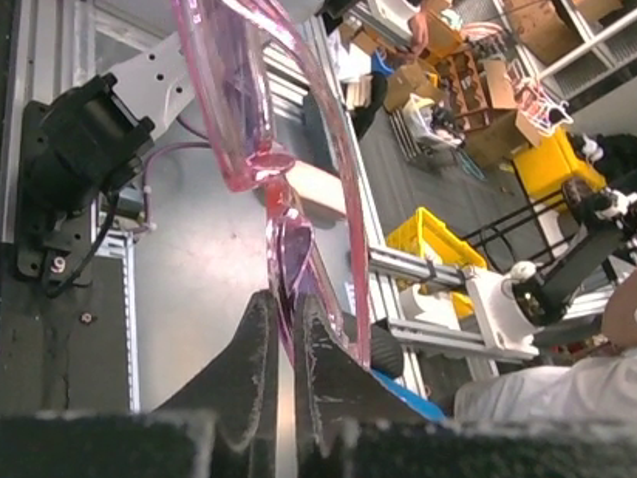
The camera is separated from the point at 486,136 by 3836 millimeters.
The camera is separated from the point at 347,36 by 2820 millimeters.
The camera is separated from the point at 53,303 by 523 millimeters.
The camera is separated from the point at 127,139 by 483 millimeters.
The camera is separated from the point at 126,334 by 562 millimeters.
